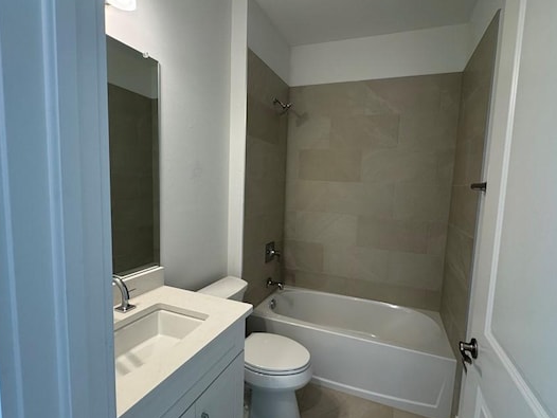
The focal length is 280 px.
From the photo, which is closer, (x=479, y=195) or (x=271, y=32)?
(x=479, y=195)

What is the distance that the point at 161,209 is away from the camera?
1471 mm

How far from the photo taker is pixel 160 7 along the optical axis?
1.38 metres

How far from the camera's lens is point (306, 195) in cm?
260

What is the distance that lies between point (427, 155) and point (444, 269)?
933 mm

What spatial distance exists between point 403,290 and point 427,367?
0.71 metres

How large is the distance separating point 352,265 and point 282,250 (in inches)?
26.6

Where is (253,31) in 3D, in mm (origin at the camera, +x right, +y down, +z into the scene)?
(-165, -1232, 1949)

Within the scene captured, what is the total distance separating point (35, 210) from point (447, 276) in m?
2.36

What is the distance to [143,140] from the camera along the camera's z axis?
4.53 feet

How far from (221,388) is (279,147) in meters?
1.85

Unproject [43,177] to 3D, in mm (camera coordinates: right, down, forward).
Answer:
(-270, -37, 340)

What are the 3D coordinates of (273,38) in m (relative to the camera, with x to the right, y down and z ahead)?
(-0.03, -1.35, 2.22)

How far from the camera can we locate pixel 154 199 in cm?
144

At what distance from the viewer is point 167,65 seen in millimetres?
1449

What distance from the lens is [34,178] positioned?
1.09ft

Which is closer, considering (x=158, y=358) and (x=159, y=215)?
(x=158, y=358)

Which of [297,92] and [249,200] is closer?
[249,200]

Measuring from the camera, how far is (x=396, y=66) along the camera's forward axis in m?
2.20

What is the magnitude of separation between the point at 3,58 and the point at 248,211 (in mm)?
1749

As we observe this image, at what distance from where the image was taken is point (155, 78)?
140 cm

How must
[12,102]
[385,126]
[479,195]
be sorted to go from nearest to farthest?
[12,102] → [479,195] → [385,126]

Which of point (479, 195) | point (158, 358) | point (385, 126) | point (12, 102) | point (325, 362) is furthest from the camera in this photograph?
point (385, 126)
